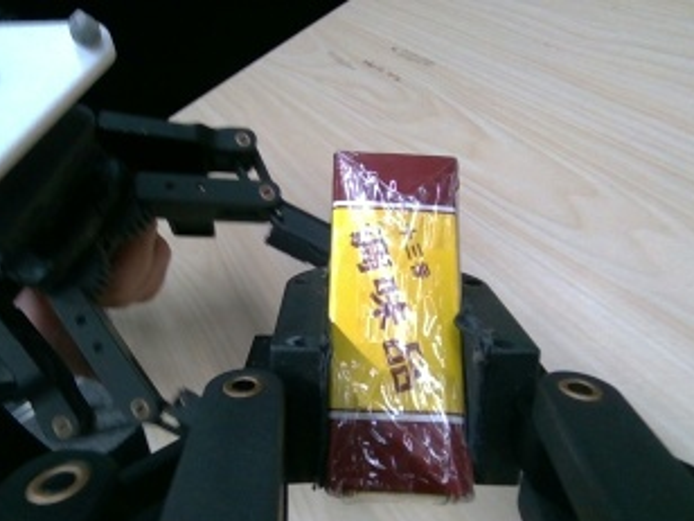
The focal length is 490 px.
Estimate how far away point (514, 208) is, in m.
0.259
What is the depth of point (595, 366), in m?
0.198
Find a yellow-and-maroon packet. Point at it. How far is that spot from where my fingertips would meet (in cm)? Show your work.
Where the fingertips would meet: pixel (371, 299), depth ≈ 11.2 cm
Yellow-and-maroon packet: pixel (397, 452), depth ≈ 8.0 cm
Ahead = object depth - fingertip depth = 8.0 - 11.2 = -3.2 cm
Right of the fingertips ≈ 0.2 cm
Down from the fingertips ≈ 2.3 cm
Total distance = √(ahead² + right² + down²) = √((-3.2)² + 0.2² + 2.3²) = 3.9 cm
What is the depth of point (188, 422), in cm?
15.4
